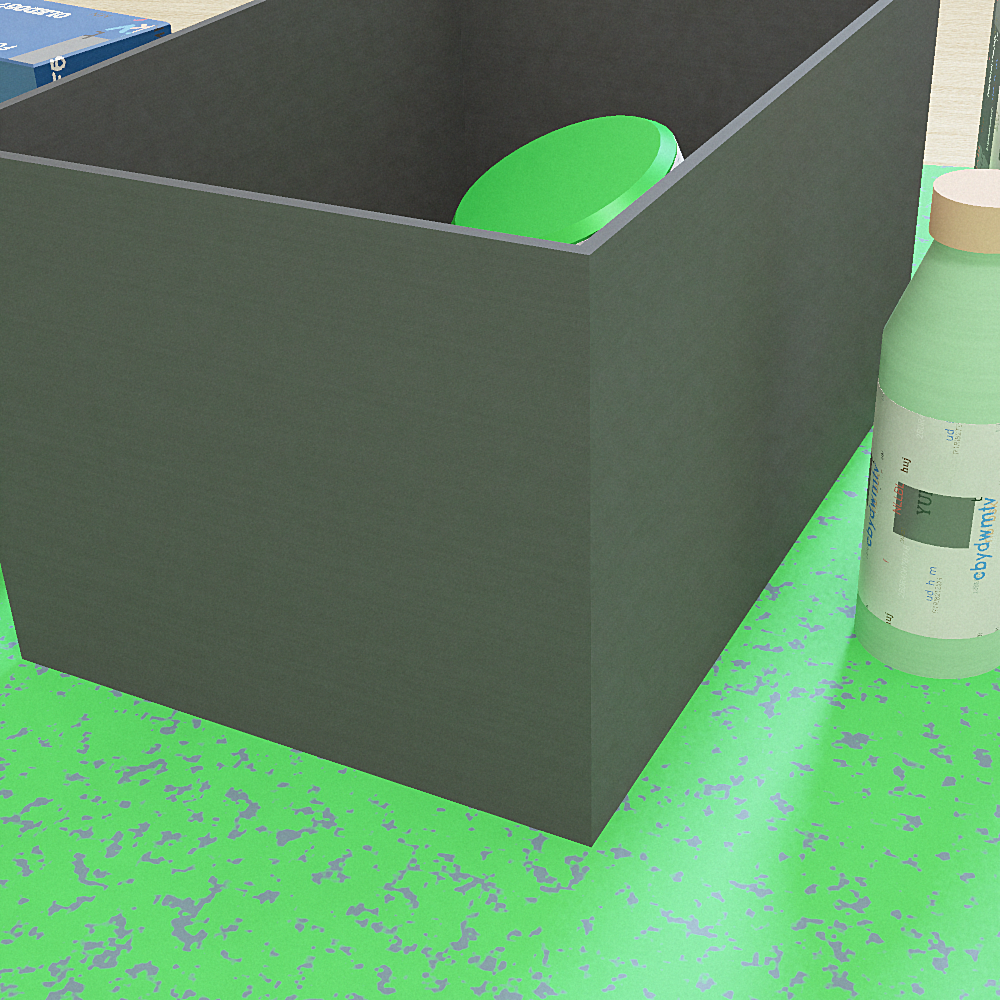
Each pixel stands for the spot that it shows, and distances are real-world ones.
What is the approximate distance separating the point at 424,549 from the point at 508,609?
1.04 inches

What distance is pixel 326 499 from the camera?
42.0cm

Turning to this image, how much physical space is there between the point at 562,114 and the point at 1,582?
295mm

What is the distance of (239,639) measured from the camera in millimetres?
463

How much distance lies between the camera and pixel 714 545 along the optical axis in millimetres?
477

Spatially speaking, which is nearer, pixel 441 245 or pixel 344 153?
pixel 441 245

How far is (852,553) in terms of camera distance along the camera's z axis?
1.821 feet

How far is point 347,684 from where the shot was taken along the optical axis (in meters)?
0.450

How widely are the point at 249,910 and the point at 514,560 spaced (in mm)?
116

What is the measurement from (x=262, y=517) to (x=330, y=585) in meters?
0.026

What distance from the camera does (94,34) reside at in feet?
1.782

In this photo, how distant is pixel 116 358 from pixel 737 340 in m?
0.170

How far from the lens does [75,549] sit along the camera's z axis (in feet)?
1.569

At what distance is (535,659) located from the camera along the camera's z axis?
41.2 centimetres

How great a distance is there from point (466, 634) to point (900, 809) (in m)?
0.131

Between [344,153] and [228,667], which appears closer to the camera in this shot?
[228,667]

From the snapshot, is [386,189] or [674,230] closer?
[674,230]

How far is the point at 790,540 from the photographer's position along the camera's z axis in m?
0.556

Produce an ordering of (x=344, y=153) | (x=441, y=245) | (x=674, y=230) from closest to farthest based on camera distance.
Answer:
(x=441, y=245), (x=674, y=230), (x=344, y=153)

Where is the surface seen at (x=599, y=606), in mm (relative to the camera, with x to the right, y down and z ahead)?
(25, 26, 400)

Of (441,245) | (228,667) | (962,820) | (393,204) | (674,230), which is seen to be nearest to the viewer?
(441,245)

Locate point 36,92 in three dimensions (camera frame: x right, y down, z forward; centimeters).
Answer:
(-13.3, -11.7, 46.6)

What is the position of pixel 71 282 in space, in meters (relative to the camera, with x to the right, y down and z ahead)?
(-0.113, -0.057, 0.426)
